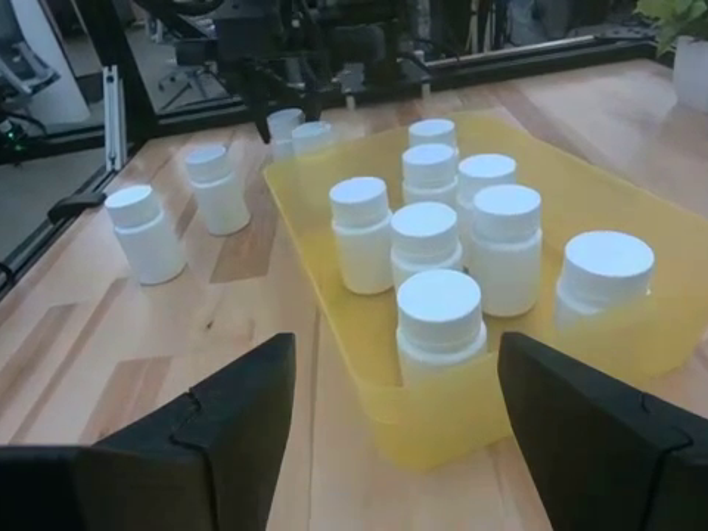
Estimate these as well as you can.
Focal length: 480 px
How much must you move, and which ways, to put your fingers on the yellow basket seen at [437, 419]? Report lengths in cm.

right: 2.3, down: 7.0, forward: 6.4

Where does the bottle seen at [506, 204] sit, left or right, with respect to the gripper?

right

How much does the wrist need to advance for the fingertips to be even with the bottle seen at [506, 204]? Report lengths in cm.

15.6

